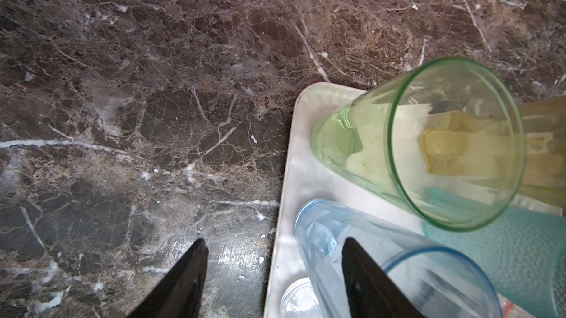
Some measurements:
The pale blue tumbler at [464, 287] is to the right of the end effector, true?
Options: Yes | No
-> Yes
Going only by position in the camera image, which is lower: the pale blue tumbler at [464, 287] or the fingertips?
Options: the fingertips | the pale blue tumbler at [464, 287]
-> the pale blue tumbler at [464, 287]
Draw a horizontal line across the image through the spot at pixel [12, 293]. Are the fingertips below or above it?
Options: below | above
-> above
